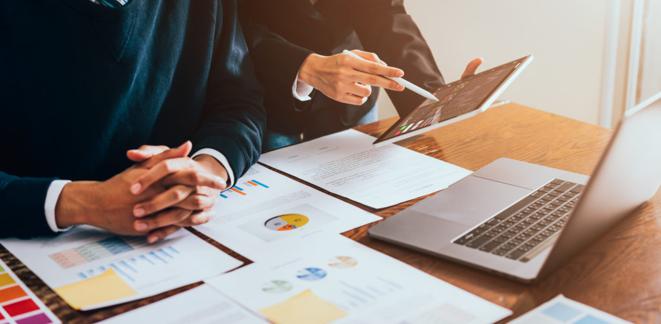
Camera-to-digital tablet range? Use cm. Format: JSON
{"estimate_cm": 114.9}
Which one's nearer, the white stylus pen or the yellow sticky note at column 95, row 290? Format: JSON
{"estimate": "yellow sticky note"}
In the real world, how wide is the white stylus pen? Use cm. Format: JSON
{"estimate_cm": 0.7}
Longest side of the yellow sticky note at column 95, row 290 — how long? Use cm. Format: JSON
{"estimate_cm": 7.0}
Tell me how far it is between the white stylus pen at column 403, row 82 and the paper with graph at column 277, row 215. Use cm. Format: JSON
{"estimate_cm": 29.1}
